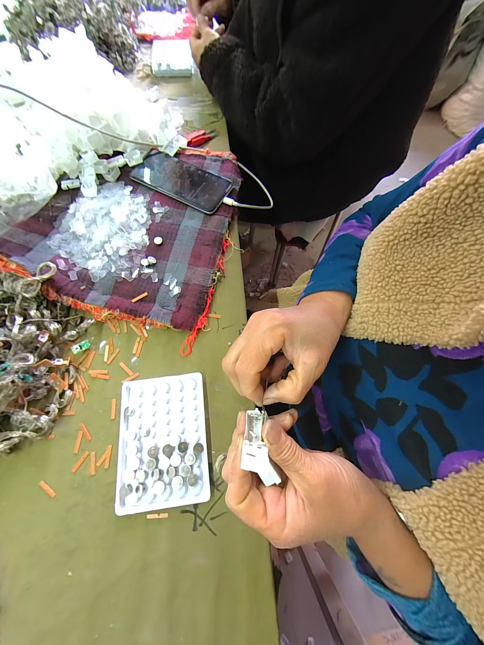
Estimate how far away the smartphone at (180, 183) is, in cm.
38.4
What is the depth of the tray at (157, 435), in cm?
25.6
